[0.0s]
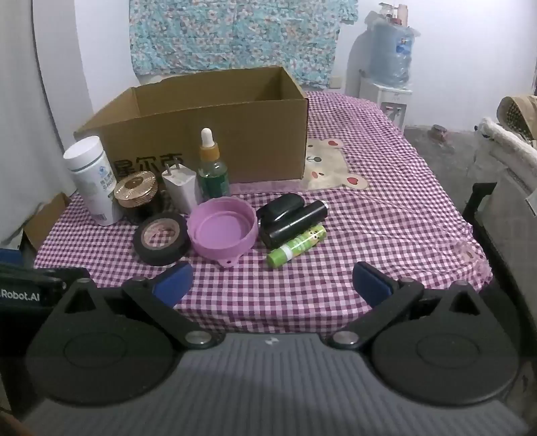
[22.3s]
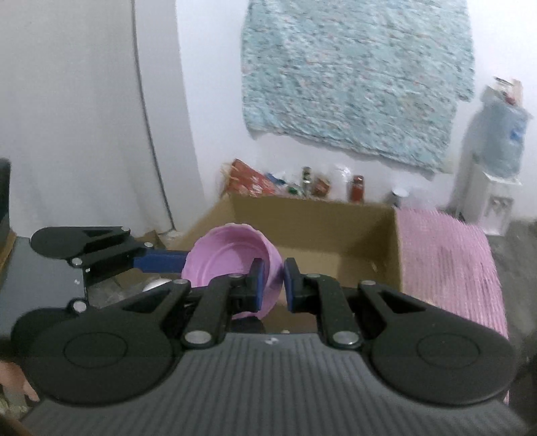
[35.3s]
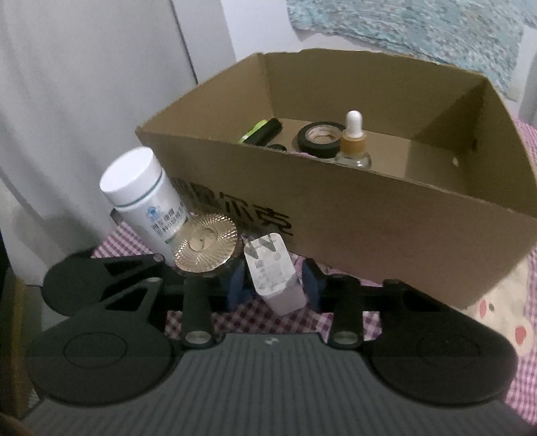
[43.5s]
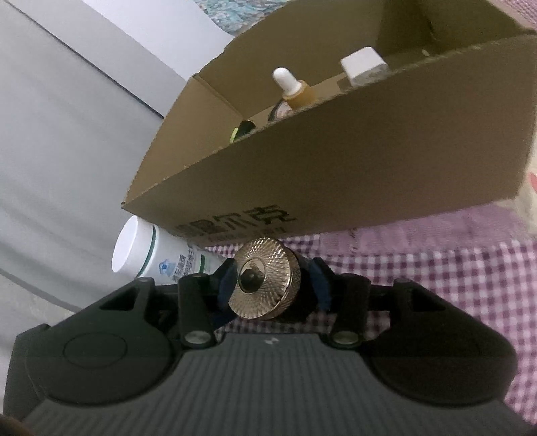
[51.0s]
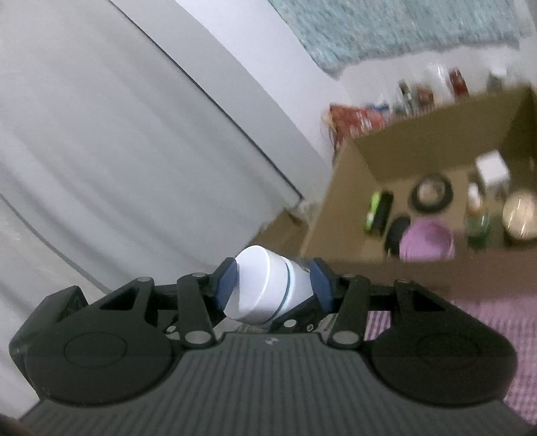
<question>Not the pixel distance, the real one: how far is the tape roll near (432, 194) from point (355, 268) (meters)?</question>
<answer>0.193 m.</answer>
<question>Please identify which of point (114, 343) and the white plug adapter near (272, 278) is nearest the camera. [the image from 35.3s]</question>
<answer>Point (114, 343).</answer>
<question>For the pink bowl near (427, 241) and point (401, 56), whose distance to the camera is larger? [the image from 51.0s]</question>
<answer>Point (401, 56).</answer>
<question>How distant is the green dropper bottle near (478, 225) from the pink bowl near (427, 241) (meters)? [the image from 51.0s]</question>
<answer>0.103 m.</answer>
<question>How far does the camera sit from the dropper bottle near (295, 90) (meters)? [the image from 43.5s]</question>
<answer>0.153 m.</answer>
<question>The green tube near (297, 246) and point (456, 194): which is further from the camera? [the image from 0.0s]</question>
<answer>Point (456, 194).</answer>
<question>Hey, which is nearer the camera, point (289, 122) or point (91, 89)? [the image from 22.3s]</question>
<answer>Point (91, 89).</answer>
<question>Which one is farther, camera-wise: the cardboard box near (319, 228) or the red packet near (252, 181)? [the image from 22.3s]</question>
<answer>The red packet.</answer>
